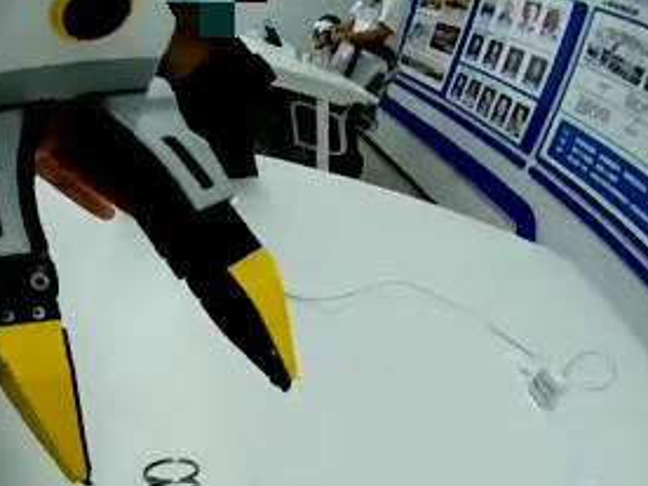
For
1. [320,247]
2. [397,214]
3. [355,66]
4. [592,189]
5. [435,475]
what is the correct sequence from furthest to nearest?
[355,66] → [592,189] → [397,214] → [320,247] → [435,475]

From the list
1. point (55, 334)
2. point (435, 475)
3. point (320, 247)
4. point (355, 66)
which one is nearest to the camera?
point (55, 334)

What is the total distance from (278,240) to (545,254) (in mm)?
797

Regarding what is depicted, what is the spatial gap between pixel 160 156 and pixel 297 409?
25.3cm

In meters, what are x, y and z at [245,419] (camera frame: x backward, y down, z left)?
(-0.335, 0.125, 0.054)

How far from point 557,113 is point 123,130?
303.6cm

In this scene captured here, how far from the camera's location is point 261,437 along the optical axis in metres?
0.325

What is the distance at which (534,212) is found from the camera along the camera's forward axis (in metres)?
2.814

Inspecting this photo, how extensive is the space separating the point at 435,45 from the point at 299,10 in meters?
1.291

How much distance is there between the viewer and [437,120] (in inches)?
152.01

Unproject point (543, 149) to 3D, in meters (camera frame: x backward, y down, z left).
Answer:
(-2.783, -0.615, -1.354)

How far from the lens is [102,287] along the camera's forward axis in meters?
0.398

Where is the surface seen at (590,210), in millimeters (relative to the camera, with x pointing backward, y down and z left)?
(-2410, -251, -1456)

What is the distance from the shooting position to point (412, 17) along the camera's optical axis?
14.290 feet

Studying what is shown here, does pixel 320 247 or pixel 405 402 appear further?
pixel 320 247

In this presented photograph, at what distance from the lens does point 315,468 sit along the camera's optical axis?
321 millimetres

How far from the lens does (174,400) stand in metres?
0.323

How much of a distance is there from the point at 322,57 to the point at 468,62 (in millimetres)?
1321

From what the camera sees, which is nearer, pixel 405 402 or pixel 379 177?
pixel 405 402

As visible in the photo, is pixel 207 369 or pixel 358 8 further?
pixel 358 8

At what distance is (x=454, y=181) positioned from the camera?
3.587m

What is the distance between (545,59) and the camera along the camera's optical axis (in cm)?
278.8

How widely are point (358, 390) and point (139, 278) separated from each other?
0.221 meters
